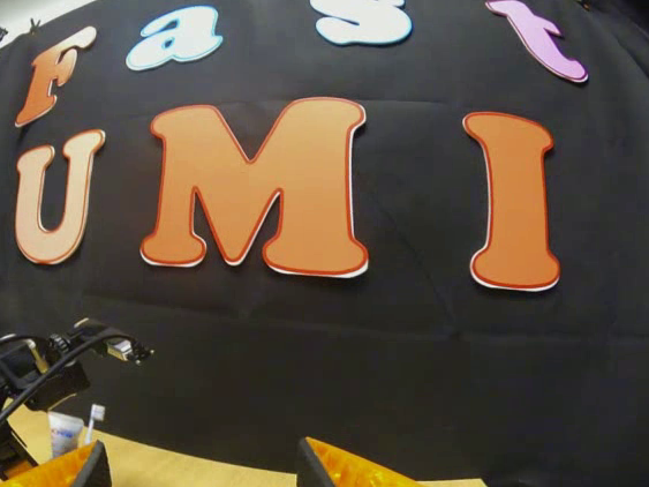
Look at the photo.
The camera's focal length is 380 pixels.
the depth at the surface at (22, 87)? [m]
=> It's roughly 0.678 meters from the lens.
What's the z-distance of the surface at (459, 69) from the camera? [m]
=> Somewhere near 0.523 meters.
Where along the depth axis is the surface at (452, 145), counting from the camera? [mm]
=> Roughly 505 millimeters from the viewpoint.
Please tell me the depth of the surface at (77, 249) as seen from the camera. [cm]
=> I'd estimate 57.4 centimeters.
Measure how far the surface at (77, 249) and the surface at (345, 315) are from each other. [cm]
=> Around 49.9 centimeters, point to point.
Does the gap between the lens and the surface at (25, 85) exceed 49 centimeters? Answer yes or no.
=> yes
